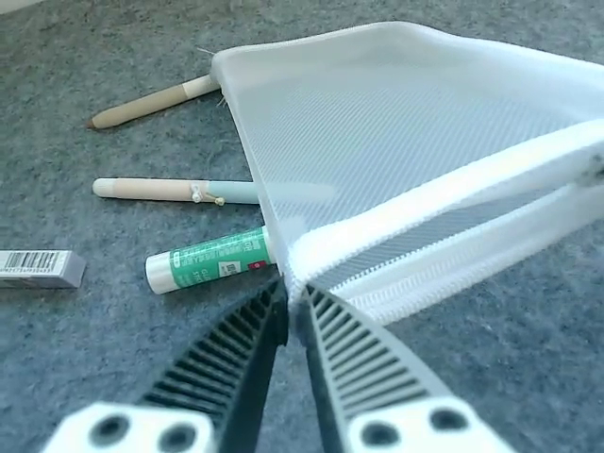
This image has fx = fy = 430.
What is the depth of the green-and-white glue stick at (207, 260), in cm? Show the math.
True span ≈ 1.8 cm
Edges: (203, 242), (213, 280)
Span in pixels = √((213 - 203)² + (280 - 242)²) = 39 px
Depth = focal length × true span / span in pixels = 430 × 1.8 / 39 = 19.8 cm
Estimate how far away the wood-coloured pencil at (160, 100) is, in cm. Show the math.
True span ≈ 8.6 cm
Edges: (88, 126), (214, 81)
Span in pixels = √((214 - 88)² + (126 - 81)²) = 134 px
Depth = focal length × true span / span in pixels = 430 × 8.6 / 134 = 27.6 cm
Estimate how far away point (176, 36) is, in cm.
31.5
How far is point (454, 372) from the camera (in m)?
0.19
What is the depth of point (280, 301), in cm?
12.5
